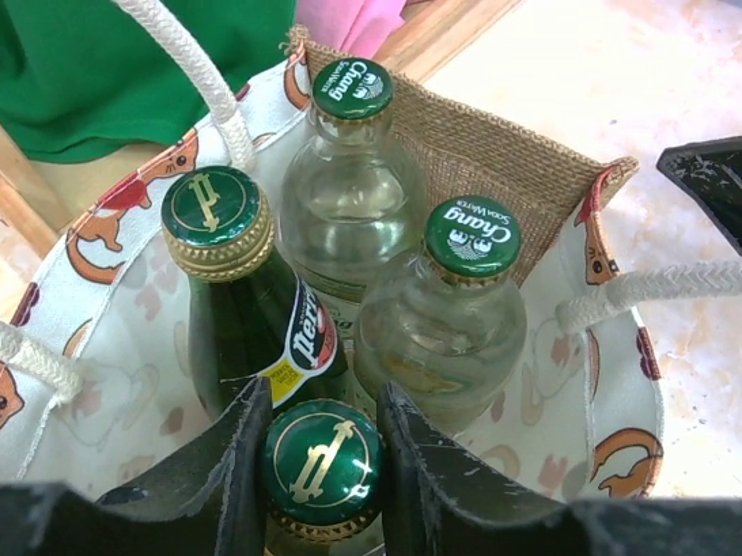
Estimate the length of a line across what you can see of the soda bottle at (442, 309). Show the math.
True span: about 5.8 cm
Endpoints: (367, 291), (524, 329)
Apparent span = sqrt((524 - 367)^2 + (329 - 291)^2) = 162 px
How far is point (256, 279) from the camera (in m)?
0.148
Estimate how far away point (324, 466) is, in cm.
9.6
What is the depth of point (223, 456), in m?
0.087
